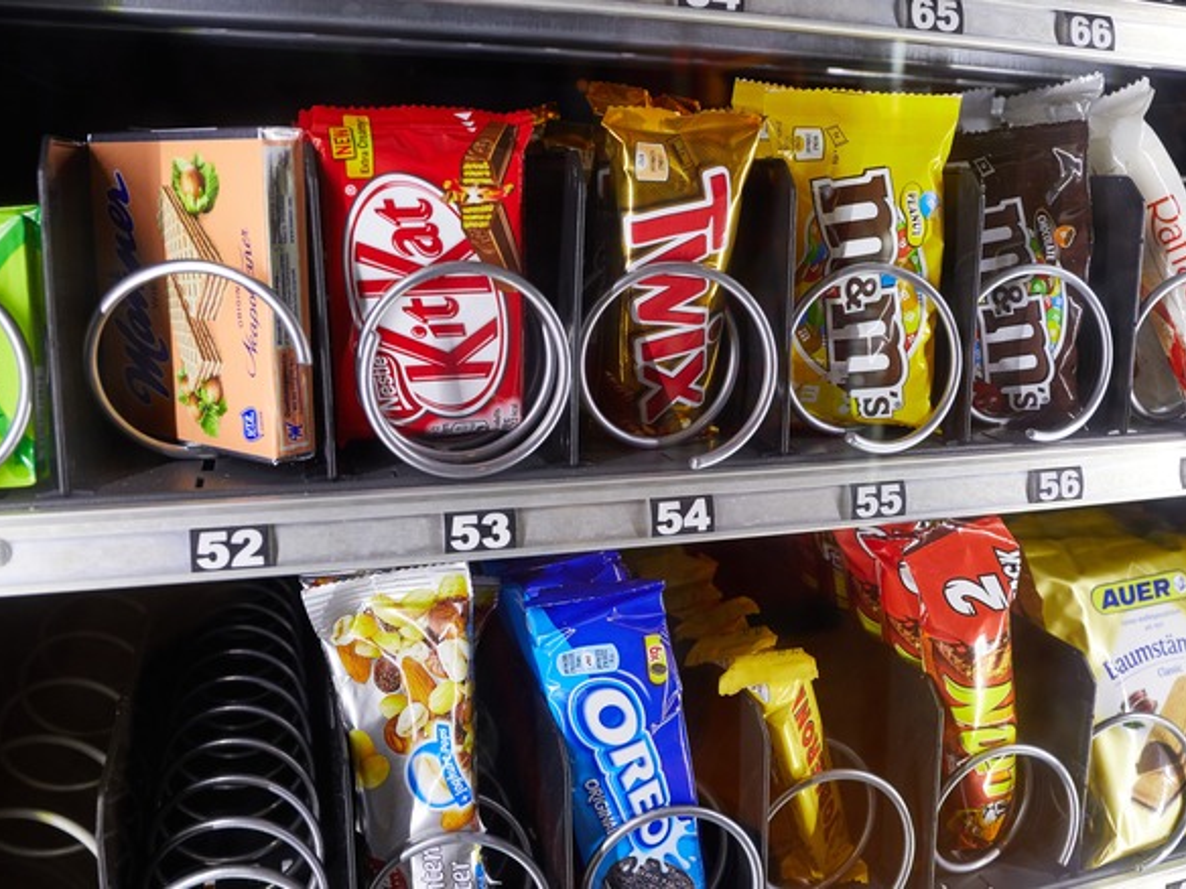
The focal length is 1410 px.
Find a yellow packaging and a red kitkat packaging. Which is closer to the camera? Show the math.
Yellow packaging: at (864, 224), depth ≈ 52.3 cm
Red kitkat packaging: at (417, 228), depth ≈ 45.7 cm
Depths: 45.7 < 52.3
Answer: red kitkat packaging
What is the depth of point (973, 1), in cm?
48.9
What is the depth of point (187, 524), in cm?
42.7
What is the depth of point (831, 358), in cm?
53.0
